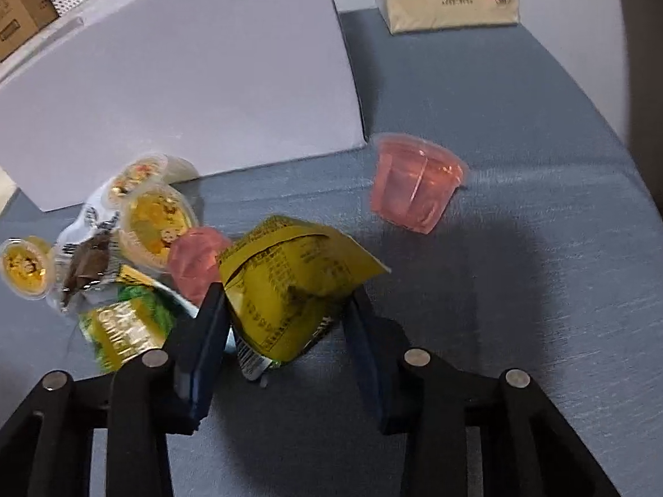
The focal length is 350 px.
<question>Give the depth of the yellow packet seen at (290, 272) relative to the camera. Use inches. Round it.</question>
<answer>Estimated at 4 inches.</answer>
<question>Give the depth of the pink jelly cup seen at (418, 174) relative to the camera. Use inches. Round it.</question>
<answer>Estimated at 5 inches.</answer>
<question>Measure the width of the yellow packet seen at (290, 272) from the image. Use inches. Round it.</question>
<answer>About 2 inches across.</answer>
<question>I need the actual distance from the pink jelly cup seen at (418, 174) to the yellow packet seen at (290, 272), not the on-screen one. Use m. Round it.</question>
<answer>I get 0.07 metres.</answer>
